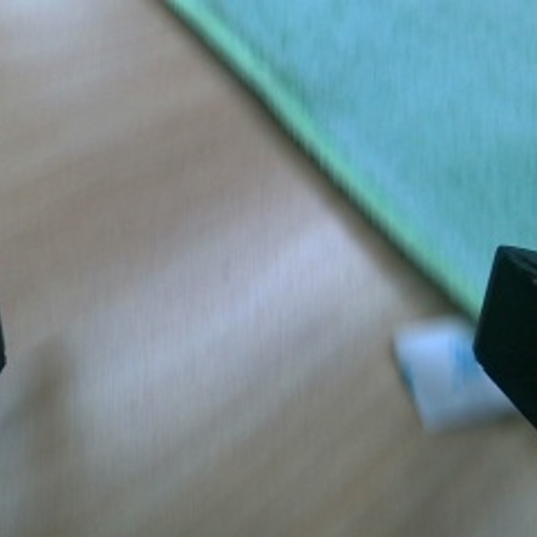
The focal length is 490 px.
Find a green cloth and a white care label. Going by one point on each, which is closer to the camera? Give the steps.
Green cloth: pixel (482, 112), depth ≈ 14.6 cm
White care label: pixel (459, 399), depth ≈ 11.0 cm
Comparison: 11.0 < 14.6
Closer: white care label
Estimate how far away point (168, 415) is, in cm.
10.7
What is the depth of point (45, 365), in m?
0.111
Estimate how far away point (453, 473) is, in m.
0.103
